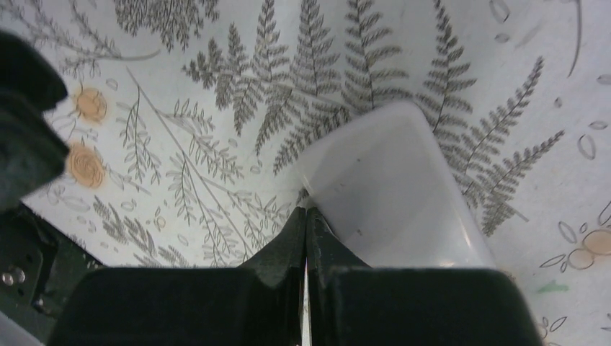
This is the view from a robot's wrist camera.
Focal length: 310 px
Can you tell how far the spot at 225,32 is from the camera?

It's about 5.3 inches away.

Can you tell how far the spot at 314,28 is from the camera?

It's about 4.9 inches away.

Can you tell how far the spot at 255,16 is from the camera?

It's about 5.1 inches away.

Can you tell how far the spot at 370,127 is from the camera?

It's about 5.0 inches away.

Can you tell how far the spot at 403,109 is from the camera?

It's about 4.8 inches away.

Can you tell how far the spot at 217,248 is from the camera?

It's about 6.9 inches away.

